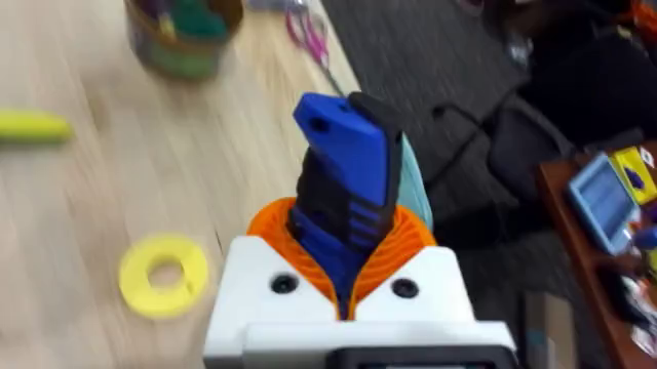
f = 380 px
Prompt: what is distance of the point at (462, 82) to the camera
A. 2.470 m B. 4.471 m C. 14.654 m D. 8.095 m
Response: A

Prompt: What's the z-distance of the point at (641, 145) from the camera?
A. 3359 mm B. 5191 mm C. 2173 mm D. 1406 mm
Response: D

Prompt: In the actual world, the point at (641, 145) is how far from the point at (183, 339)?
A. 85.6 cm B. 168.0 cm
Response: B

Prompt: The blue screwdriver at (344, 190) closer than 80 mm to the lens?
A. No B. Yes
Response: A

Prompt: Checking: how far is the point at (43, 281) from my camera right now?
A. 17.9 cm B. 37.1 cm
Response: B

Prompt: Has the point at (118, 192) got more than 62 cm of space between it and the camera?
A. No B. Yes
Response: A

